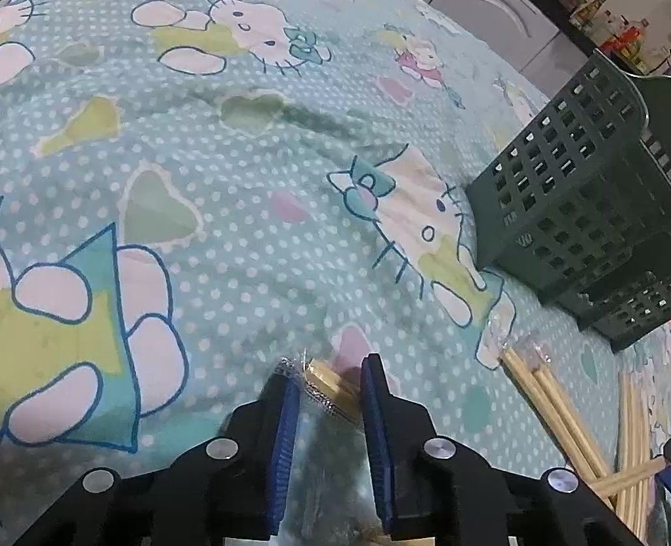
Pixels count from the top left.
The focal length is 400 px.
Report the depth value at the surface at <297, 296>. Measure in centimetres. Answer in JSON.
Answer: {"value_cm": 13.2}
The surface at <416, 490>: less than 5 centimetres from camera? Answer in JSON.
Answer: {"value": false}
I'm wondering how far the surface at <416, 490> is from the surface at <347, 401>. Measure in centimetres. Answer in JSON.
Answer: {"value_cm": 5.2}
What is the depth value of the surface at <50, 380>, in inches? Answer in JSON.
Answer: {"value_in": 3.1}
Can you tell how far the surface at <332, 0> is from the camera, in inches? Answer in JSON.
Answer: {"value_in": 12.0}
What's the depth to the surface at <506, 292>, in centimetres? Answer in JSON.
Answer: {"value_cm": 20.0}
